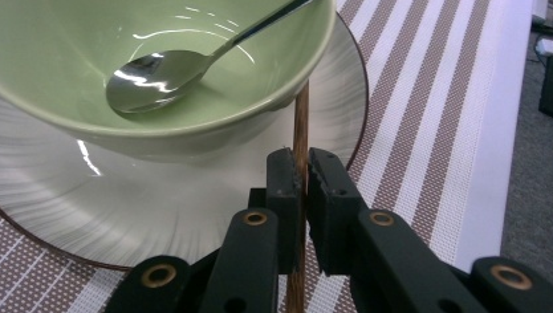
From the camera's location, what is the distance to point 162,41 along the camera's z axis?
6.13 inches

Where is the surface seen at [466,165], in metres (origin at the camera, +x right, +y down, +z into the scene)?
(0.112, 0.005, 0.170)

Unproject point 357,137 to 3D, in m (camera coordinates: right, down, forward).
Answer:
(0.036, -0.009, 0.129)

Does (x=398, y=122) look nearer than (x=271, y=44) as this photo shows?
No

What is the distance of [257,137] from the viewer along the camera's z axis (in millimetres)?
153

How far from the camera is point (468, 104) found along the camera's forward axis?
0.621ft

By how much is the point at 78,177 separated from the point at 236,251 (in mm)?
109

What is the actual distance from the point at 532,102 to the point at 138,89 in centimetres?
133.2

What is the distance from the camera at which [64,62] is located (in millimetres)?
122

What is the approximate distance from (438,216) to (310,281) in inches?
3.14

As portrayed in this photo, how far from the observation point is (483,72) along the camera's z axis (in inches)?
7.97

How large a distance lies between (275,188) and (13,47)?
0.103 m

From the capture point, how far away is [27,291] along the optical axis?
0.392 ft

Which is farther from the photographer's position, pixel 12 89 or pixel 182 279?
pixel 12 89

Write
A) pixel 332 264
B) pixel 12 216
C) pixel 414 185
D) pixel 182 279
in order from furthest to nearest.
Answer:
pixel 414 185 > pixel 12 216 > pixel 332 264 > pixel 182 279

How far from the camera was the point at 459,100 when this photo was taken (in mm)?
190

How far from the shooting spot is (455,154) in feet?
0.565
